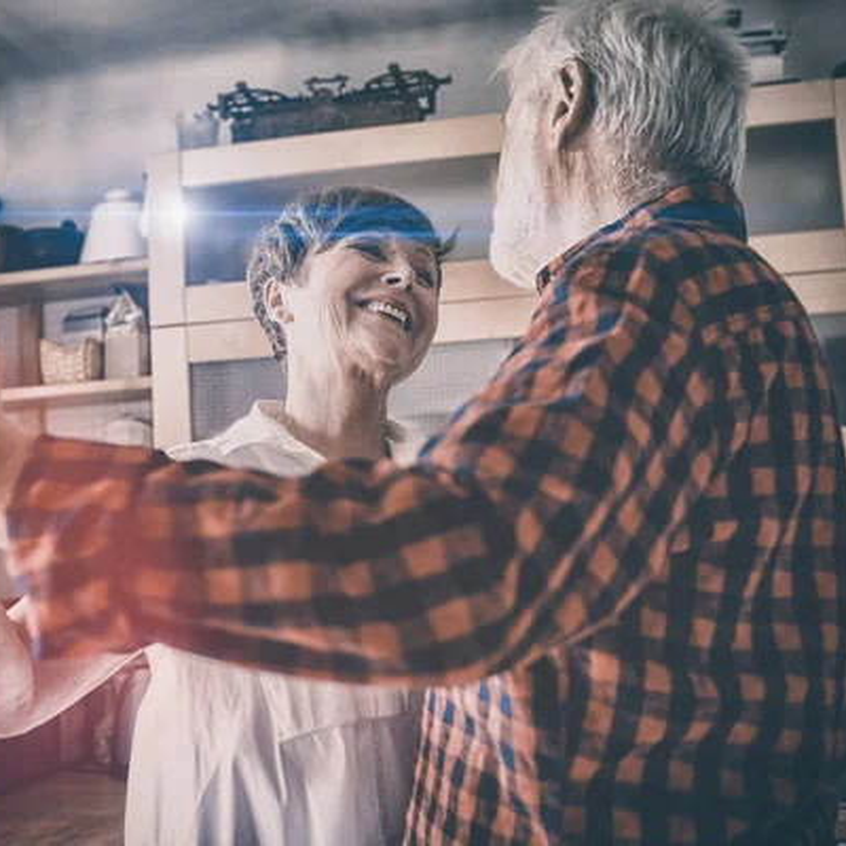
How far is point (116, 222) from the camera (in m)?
2.85
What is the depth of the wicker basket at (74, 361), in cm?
282.8
